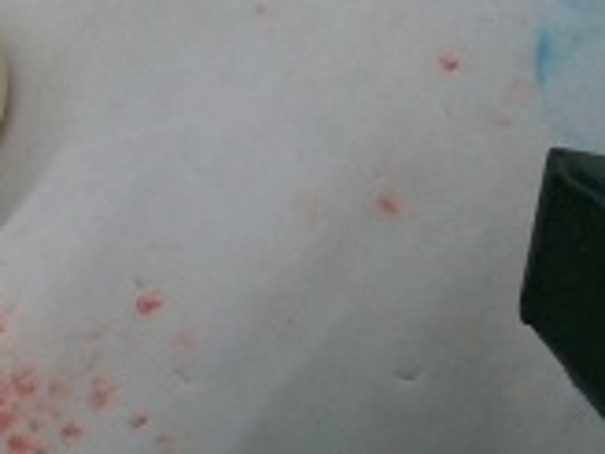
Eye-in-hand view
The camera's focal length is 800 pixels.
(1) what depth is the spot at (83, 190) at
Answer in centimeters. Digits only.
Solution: 15.8
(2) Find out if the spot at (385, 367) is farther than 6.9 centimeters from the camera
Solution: Yes
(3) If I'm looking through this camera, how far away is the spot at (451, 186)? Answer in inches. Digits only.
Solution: 5.5
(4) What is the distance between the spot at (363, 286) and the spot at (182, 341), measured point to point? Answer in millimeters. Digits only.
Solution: 33
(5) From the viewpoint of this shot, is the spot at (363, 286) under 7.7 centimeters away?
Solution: No
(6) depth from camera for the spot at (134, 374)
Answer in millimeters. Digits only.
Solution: 138
